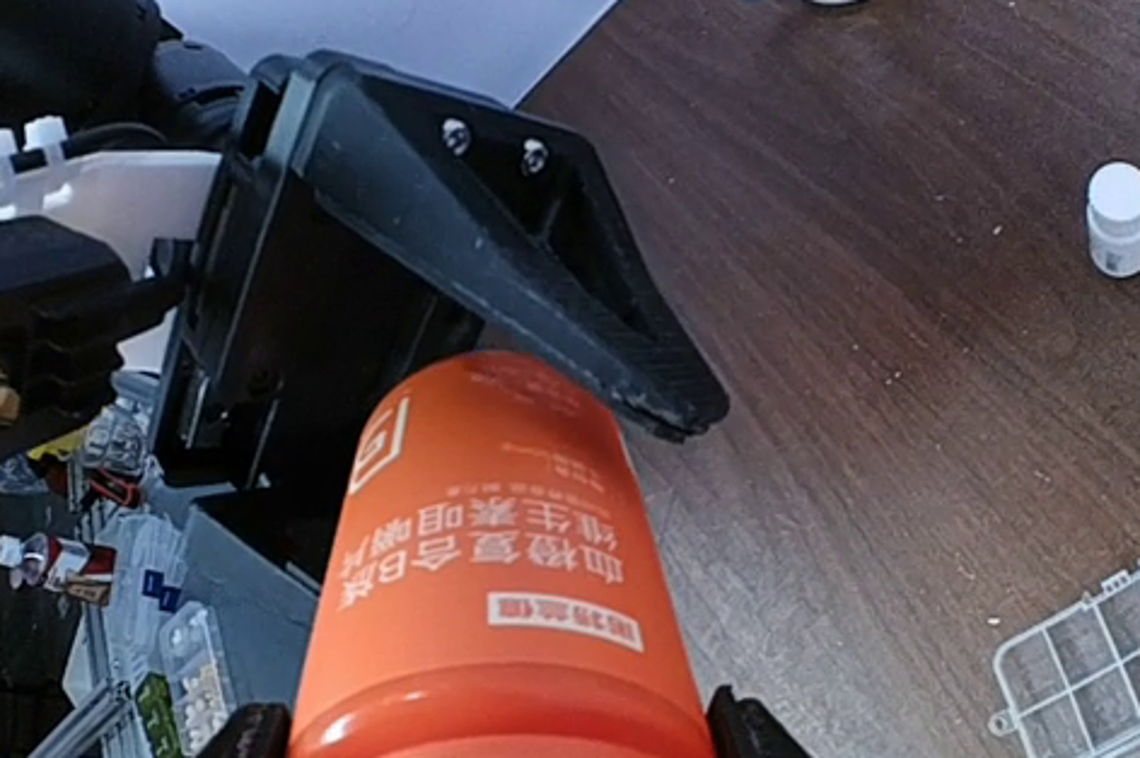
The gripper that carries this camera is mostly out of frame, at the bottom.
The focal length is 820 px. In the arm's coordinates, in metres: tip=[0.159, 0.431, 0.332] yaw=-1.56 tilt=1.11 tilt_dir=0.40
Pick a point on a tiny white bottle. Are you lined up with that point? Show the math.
Tiny white bottle: pixel (1119, 213)
Going straight down, the gripper lands at: (931, 716)
Offset right in the picture ≈ 0.145 m
Offset up in the picture ≈ 0.175 m
Picture right, in the arm's axes = (cos(yaw), sin(yaw)) = (cos(-1.56), sin(-1.56)) = (0.011, -1.000)
Picture up, in the arm's axes = (-sin(yaw), cos(yaw)) = (1.000, 0.011)
Move = offset right × picture right + offset up × picture up = 0.145 × (0.011, -1.000) + 0.175 × (1.000, 0.011) = (0.177, -0.143) m
Target = tip + move = (0.159, 0.431) + (0.177, -0.143) = (0.336, 0.288) m
Length of the move = √(0.177² + (-0.143)²) = 0.228 m
Lined up (within 0.02 m)? 0.228 ≥ 0.02, so no
